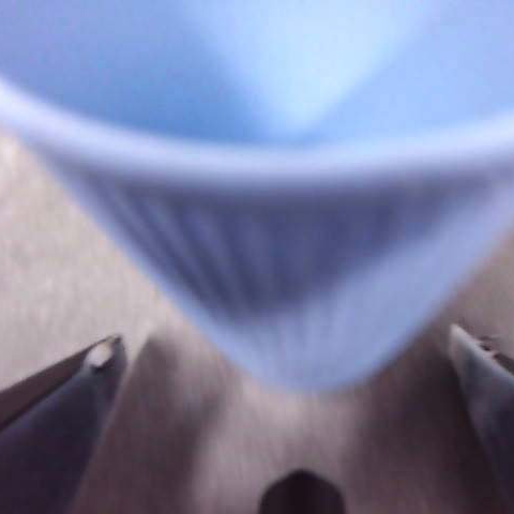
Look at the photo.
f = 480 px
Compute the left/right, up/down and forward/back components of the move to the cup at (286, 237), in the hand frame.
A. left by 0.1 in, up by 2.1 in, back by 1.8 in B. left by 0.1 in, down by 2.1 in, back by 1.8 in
A.
